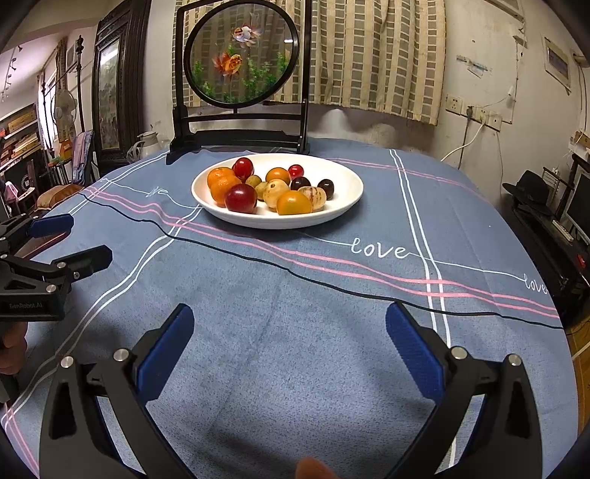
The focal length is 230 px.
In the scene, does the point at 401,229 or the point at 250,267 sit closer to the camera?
the point at 250,267

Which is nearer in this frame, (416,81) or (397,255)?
(397,255)

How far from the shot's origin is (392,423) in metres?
0.11

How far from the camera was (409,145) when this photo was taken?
3.208ft

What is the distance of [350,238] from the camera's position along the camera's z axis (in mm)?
269

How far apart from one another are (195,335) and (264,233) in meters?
0.15

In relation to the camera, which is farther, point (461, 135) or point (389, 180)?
point (461, 135)

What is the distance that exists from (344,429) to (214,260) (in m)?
0.20

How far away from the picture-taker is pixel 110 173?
1.403 feet

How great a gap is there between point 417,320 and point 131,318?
0.26 metres

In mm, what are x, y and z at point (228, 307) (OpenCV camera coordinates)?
(-57, 59, 189)

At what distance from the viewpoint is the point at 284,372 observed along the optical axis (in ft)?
0.47

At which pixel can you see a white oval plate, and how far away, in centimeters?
[347,181], 35.8 centimeters

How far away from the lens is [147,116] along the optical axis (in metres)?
1.28

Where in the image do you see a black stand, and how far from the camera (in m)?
[238, 136], 0.527 m

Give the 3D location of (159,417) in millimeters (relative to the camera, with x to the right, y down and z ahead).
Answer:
(-91, 120, 101)

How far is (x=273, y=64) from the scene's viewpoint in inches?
16.07

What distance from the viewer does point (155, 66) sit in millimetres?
1035

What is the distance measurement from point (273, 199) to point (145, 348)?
0.24 meters
